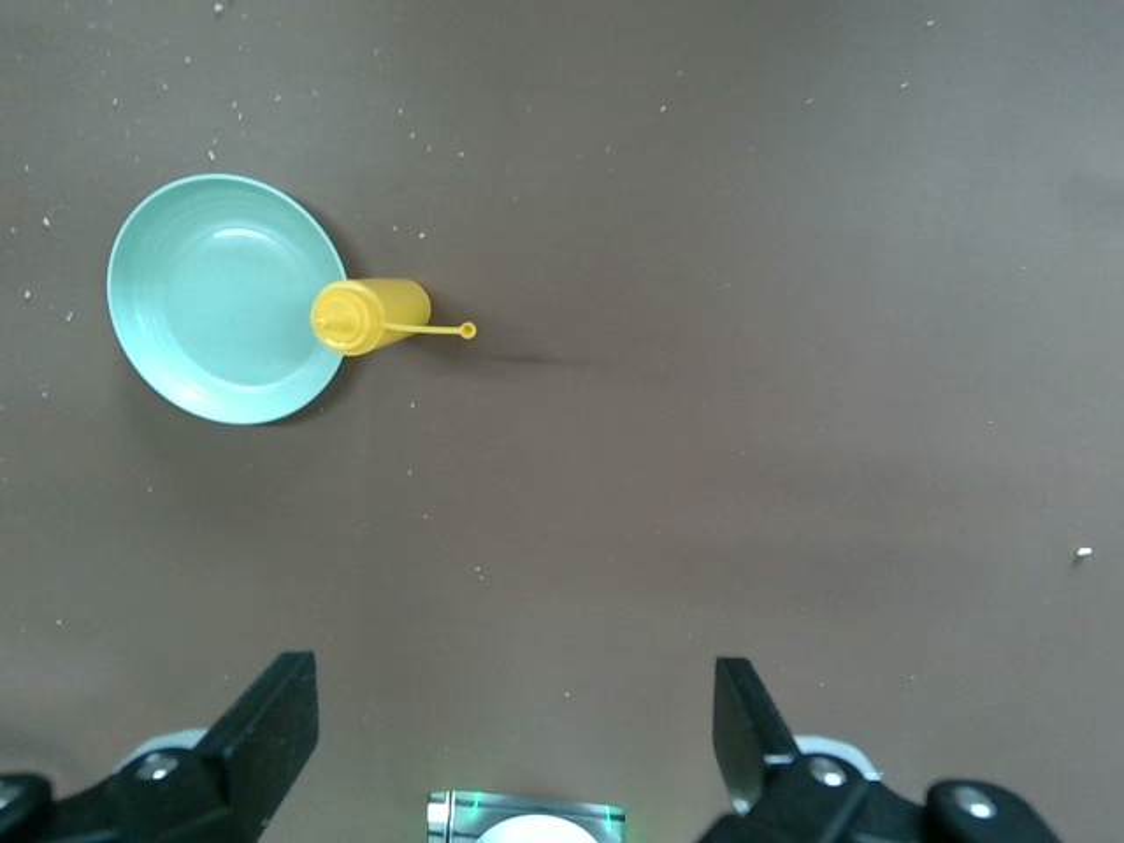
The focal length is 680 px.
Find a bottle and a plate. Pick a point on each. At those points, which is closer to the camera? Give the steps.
Bottle: pixel (371, 317), depth ≈ 42.5 cm
Plate: pixel (223, 297), depth ≈ 56.5 cm
Depths: 42.5 < 56.5
Closer: bottle
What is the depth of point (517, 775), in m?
0.669
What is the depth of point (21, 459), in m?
0.605
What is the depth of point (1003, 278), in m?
0.555
